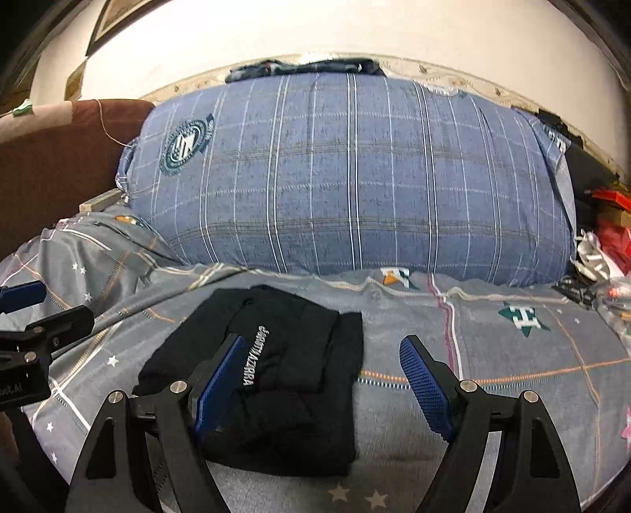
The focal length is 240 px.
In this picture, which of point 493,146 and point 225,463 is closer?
point 225,463

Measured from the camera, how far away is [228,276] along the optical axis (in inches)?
17.60

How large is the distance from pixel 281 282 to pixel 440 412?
14.83 inches

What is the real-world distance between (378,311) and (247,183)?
355 mm

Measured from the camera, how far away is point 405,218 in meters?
0.443

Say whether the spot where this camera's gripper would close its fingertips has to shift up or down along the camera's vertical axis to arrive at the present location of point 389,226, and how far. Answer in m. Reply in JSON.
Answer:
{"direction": "up", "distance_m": 0.123}

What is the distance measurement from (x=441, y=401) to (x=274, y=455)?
13.9 centimetres

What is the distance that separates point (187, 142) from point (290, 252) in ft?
1.232

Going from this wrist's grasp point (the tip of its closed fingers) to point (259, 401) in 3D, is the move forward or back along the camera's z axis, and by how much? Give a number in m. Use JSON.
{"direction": "forward", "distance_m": 0.032}

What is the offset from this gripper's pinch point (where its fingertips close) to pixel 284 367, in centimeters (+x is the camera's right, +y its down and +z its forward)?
(-3.2, 4.4, 6.3)

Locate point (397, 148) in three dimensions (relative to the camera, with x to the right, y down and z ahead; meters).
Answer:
(0.152, -0.246, 0.426)

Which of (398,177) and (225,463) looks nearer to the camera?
(225,463)

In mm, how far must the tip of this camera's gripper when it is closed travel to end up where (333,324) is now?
125

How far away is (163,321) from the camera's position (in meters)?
0.297

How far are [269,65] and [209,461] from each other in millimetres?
734

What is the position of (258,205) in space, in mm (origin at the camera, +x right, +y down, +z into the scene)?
(-126, -134, 462)

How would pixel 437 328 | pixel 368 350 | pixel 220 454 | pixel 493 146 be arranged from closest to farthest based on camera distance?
pixel 220 454
pixel 368 350
pixel 437 328
pixel 493 146

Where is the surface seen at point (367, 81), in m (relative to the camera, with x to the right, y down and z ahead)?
(0.105, -0.433, 0.420)

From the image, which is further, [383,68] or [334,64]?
[383,68]

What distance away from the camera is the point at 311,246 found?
47.2 cm

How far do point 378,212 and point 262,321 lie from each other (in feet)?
1.039

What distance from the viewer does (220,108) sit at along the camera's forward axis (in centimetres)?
44.4

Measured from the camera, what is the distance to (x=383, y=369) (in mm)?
235

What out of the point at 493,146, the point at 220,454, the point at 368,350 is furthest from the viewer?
the point at 493,146

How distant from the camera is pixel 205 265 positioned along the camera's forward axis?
46.5 centimetres

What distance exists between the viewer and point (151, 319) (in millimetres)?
297

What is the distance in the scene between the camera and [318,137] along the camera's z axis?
43.6cm
